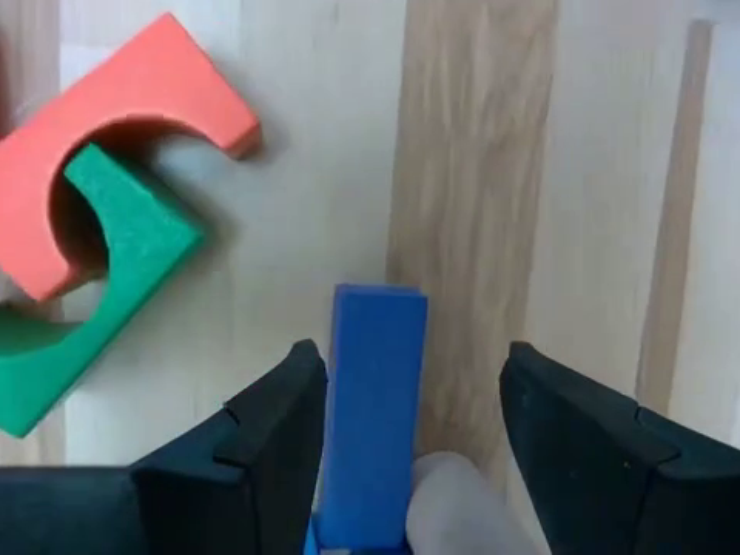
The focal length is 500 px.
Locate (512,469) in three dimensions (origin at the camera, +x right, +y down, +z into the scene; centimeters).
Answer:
(4.7, 6.4, 16.5)

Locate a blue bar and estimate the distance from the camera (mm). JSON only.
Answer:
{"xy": [373, 404], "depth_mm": 136}

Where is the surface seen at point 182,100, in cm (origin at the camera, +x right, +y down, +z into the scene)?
(-3.9, -3.6, 10.2)

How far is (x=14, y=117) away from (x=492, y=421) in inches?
6.24

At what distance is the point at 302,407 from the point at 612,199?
12.6cm

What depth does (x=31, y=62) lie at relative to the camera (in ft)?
0.40

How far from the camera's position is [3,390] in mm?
103

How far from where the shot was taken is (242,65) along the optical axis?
0.13 meters

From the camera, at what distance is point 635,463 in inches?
2.38

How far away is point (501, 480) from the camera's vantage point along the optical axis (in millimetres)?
164

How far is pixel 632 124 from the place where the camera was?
0.510 feet

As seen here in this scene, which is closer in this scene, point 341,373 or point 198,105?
point 198,105

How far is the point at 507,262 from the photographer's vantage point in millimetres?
154

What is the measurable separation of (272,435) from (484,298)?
0.334 ft

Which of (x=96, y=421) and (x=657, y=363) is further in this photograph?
(x=657, y=363)

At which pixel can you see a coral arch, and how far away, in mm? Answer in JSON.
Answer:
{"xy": [99, 104], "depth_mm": 100}

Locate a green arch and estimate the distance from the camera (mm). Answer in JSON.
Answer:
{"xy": [142, 250], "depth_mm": 105}

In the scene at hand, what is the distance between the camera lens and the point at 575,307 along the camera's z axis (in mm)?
161

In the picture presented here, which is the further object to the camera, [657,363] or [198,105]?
[657,363]
